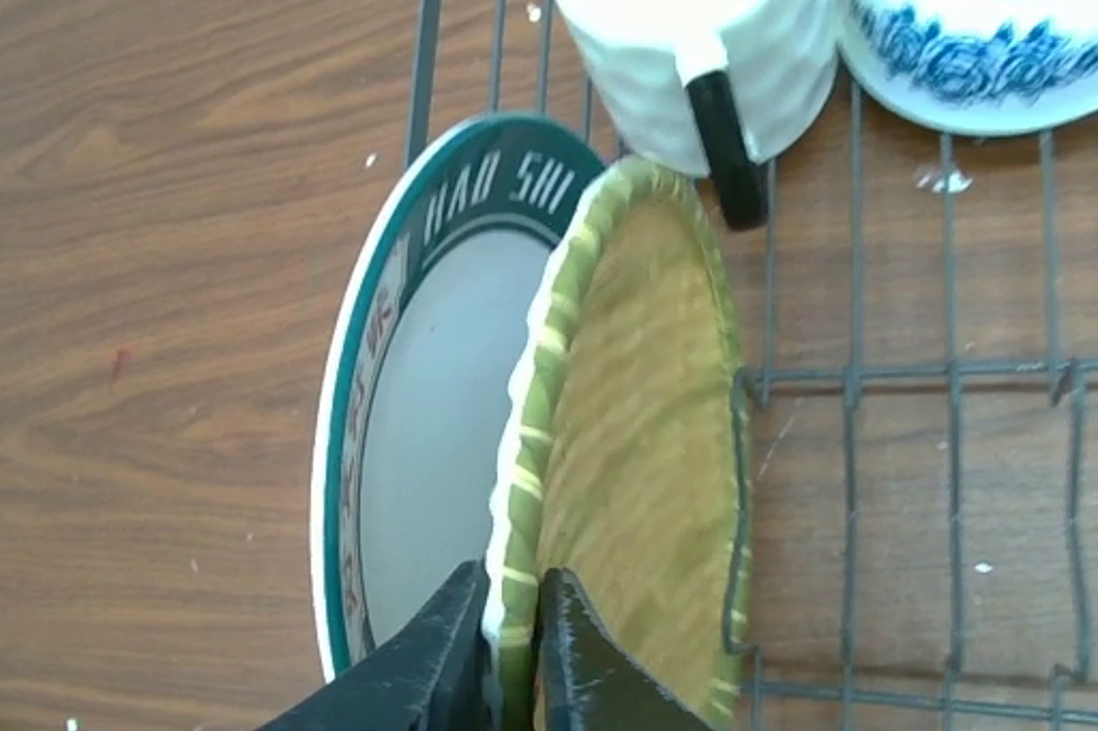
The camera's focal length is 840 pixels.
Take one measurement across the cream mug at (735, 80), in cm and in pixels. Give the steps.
True span ≈ 8.6 cm
Edges: (592, 80), (833, 80)
Apparent span = 833 - 592 = 241 px
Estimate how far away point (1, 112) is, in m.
0.524
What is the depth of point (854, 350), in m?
0.311
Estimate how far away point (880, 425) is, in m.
0.305
